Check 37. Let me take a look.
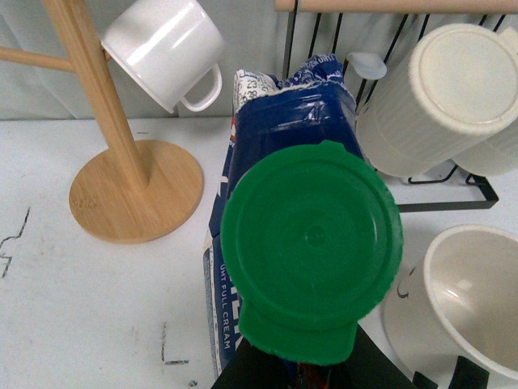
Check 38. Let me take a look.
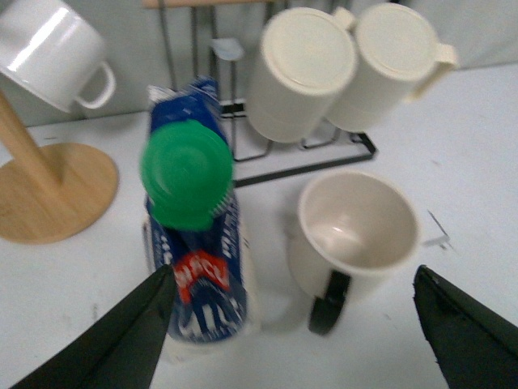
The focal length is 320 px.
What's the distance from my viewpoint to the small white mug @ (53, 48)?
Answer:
22.9cm
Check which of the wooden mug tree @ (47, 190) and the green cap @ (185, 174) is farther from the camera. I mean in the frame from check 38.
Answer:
the wooden mug tree
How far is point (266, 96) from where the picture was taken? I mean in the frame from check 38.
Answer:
26.2cm
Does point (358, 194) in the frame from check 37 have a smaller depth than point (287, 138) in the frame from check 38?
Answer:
yes
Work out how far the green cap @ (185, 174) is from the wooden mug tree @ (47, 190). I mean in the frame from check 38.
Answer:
27.7cm
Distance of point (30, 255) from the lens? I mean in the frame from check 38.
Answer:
29.1cm
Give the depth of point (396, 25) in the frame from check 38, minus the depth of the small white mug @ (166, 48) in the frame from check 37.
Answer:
5.5cm
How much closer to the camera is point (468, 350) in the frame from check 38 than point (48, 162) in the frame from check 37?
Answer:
26.5cm
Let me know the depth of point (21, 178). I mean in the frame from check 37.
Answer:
32.8cm
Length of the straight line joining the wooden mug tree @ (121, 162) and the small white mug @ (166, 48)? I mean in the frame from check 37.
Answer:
10.9cm
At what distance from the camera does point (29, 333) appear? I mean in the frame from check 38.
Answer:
25.3cm
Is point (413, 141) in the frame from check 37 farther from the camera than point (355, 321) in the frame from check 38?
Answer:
no
